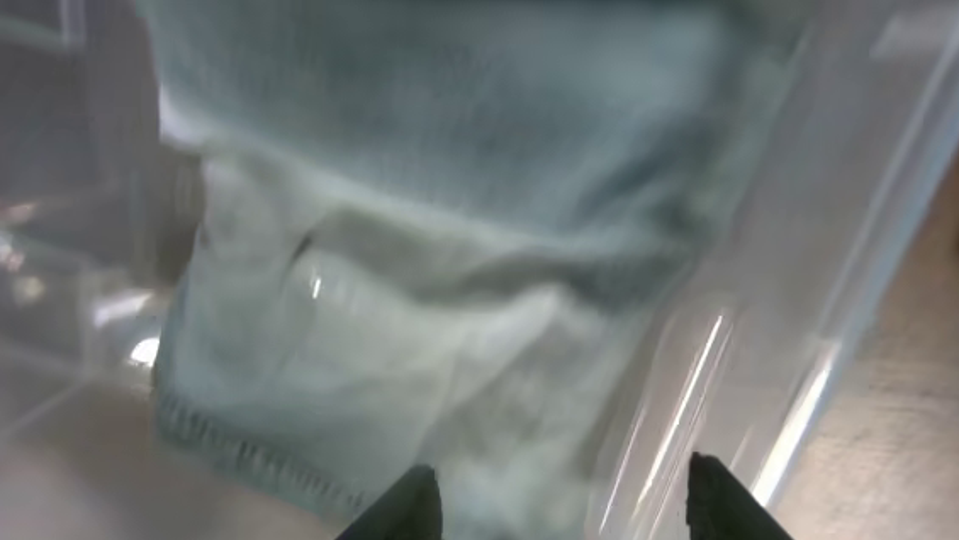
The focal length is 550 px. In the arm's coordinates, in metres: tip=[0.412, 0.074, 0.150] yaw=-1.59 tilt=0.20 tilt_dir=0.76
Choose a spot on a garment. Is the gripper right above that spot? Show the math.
Garment: at (477, 150)
Going straight down, the gripper lands at: (588, 275)
Offset right in the picture ≈ -0.045 m
Offset up in the picture ≈ 0.052 m
Picture right, in the arm's axes = (cos(yaw), sin(yaw)) = (cos(-1.59), sin(-1.59)) = (-0.019, -1.000)
Picture up, in the arm's axes = (-sin(yaw), cos(yaw)) = (1.000, -0.019)
Move = offset right × picture right + offset up × picture up = -0.045 × (-0.019, -1.000) + 0.052 × (1.000, -0.019) = (0.053, 0.044) m
Target = tip + move = (0.412, 0.074) + (0.053, 0.044) = (0.465, 0.118) m
Length of the move = √(0.053² + 0.044²) = 0.069 m
Lined up (within 0.02 m)? 0.069 ≥ 0.02, so no
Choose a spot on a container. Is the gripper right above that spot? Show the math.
Container: at (126, 525)
Going straight down, the gripper lands at: (588, 275)
Offset right in the picture ≈ -0.285 m
Offset up in the picture ≈ -0.177 m
Picture right, in the arm's axes = (cos(yaw), sin(yaw)) = (cos(-1.59), sin(-1.59)) = (-0.019, -1.000)
Picture up, in the arm's axes = (-sin(yaw), cos(yaw)) = (1.000, -0.019)
Move = offset right × picture right + offset up × picture up = -0.285 × (-0.019, -1.000) + (-0.177) × (1.000, -0.019) = (-0.172, 0.288) m
Target = tip + move = (0.412, 0.074) + (-0.172, 0.288) = (0.240, 0.362) m
Length of the move = √((-0.172)² + 0.288²) = 0.335 m
Lined up (within 0.02 m)? 0.335 ≥ 0.02, so no
